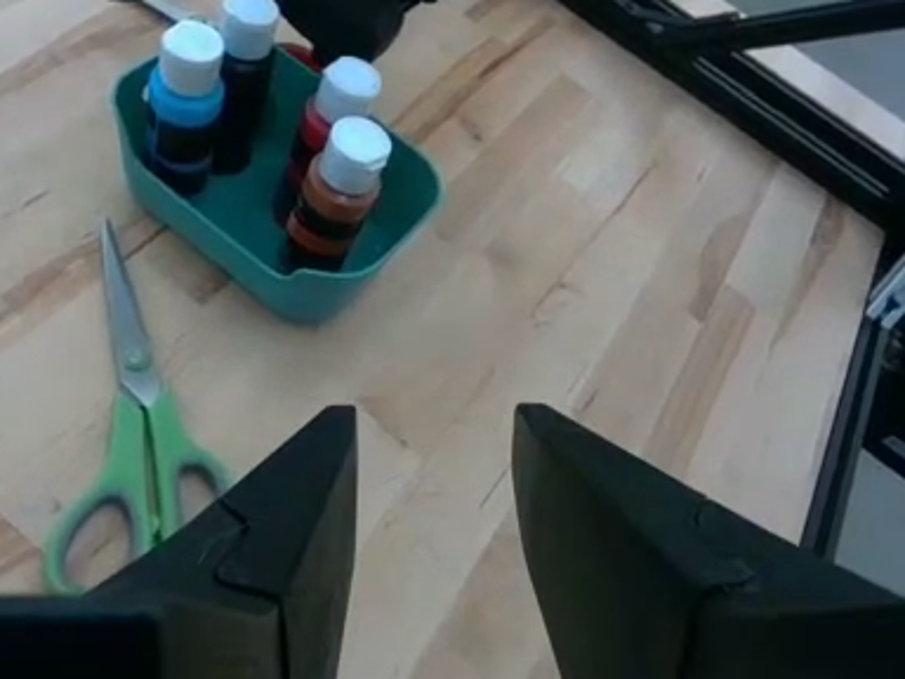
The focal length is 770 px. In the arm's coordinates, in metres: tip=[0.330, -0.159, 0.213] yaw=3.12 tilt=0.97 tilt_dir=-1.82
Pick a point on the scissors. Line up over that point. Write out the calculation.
Scissors: pixel (156, 453)
Going straight down, the gripper lands at: (208, 661)
Error right in the image ~ -0.032 m
Error up in the image ~ 0.078 m
Image right, in the arm's axes = (cos(yaw), sin(yaw)) = (cos(3.12), sin(3.12)) = (-1.000, 0.022)
Image up, in the arm's axes = (-sin(yaw), cos(yaw)) = (-0.022, -1.000)
Move = error right * image right + error up * image up = -0.032 * (-1.000, 0.022) + 0.078 * (-0.022, -1.000) = (0.030, -0.079) m
Target = tip + move = (0.330, -0.159) + (0.030, -0.079) = (0.360, -0.238) m
Length of the move = sqrt(0.030**2 + (-0.079)**2) = 0.085 m
Lined up before the move (within 0.02 m)? 0.085 >= 0.02, so no
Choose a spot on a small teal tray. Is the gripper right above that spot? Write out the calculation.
Small teal tray: pixel (312, 288)
Going straight down, the gripper lands at: (208, 661)
Error right in the image ~ 0.024 m
Error up in the image ~ 0.153 m
Image right, in the arm's axes = (cos(yaw), sin(yaw)) = (cos(3.12), sin(3.12)) = (-1.000, 0.022)
Image up, in the arm's axes = (-sin(yaw), cos(yaw)) = (-0.022, -1.000)
Move = error right * image right + error up * image up = 0.024 * (-1.000, 0.022) + 0.153 * (-0.022, -1.000) = (-0.027, -0.152) m
Target = tip + move = (0.330, -0.159) + (-0.027, -0.152) = (0.303, -0.311) m
Length of the move = sqrt((-0.027)**2 + (-0.152)**2) = 0.154 m
Lined up (within 0.02 m)? 0.154 >= 0.02, so no
